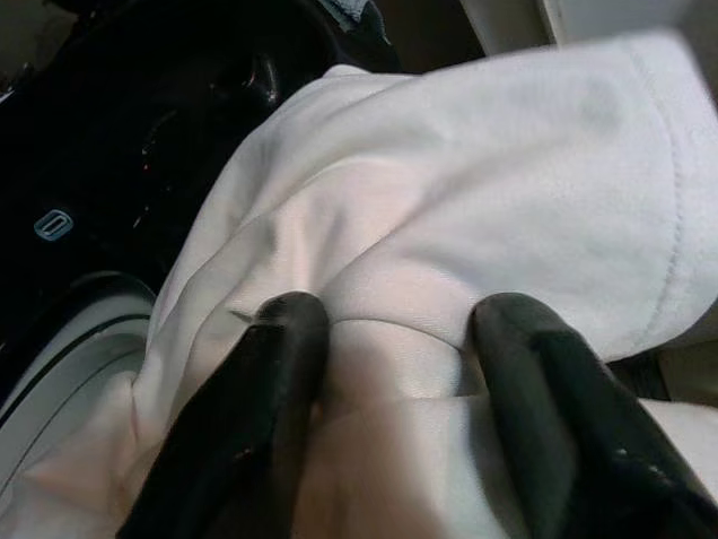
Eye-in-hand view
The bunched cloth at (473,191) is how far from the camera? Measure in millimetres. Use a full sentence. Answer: The camera is separated from the bunched cloth at (473,191) by 104 mm.
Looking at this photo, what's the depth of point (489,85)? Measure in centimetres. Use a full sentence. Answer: The range from the camera to point (489,85) is 11.3 cm.
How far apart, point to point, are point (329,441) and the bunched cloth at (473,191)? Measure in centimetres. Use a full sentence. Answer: Measured point to point, point (329,441) and the bunched cloth at (473,191) are 6.3 cm apart.
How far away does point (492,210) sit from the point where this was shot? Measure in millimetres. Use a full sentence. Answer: Point (492,210) sits 101 mm from the camera.
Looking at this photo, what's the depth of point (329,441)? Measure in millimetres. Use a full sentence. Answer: From where the picture was taken, point (329,441) is about 85 mm away.
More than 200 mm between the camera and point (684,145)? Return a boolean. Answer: False
